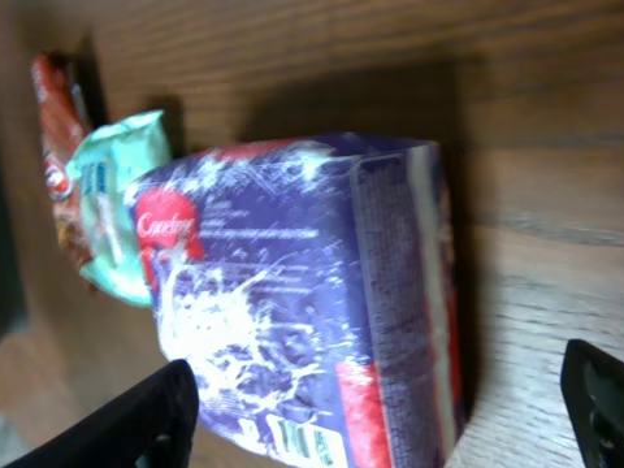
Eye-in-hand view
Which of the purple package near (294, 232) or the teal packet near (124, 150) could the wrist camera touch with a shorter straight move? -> the purple package
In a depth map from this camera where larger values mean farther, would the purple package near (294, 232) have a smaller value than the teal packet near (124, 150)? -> yes
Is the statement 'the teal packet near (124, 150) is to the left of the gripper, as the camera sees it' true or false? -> true
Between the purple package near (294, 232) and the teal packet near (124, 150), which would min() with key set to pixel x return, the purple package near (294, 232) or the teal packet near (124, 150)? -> the teal packet
